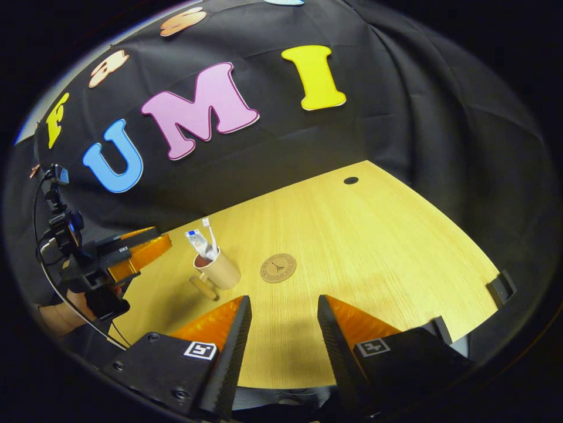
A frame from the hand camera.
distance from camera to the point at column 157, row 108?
~0.446 meters

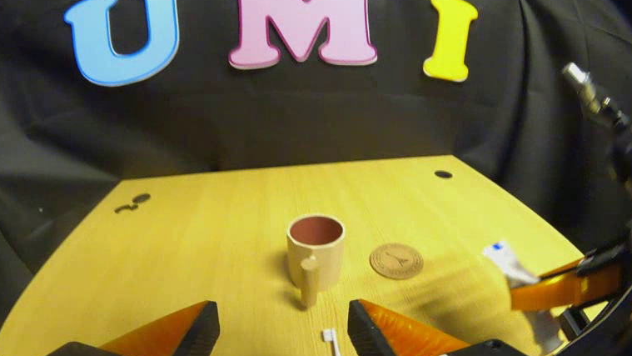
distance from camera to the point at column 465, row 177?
~0.712 meters

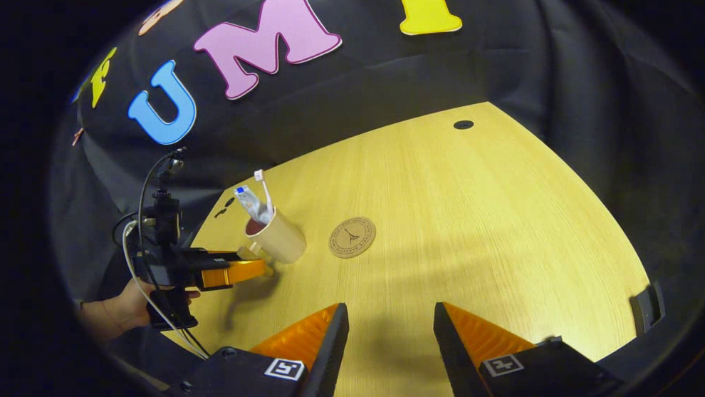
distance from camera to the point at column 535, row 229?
~0.238 meters

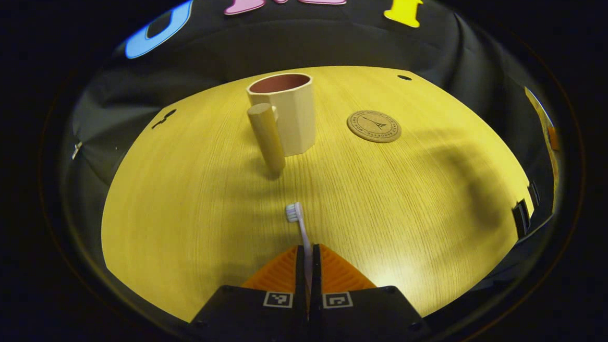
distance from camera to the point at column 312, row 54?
~0.435 meters

